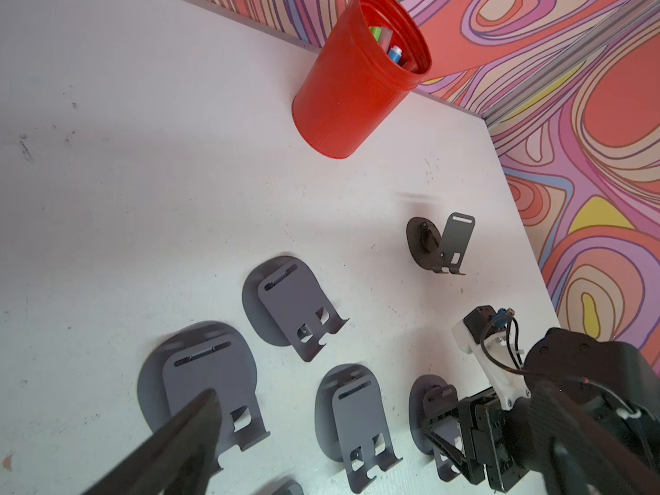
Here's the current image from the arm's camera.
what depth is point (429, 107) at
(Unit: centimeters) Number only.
59.8

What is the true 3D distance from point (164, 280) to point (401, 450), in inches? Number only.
11.5

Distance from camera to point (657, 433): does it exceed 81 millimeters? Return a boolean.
True

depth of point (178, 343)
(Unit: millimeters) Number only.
260

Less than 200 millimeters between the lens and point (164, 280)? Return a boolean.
False

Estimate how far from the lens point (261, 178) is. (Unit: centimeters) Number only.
34.7

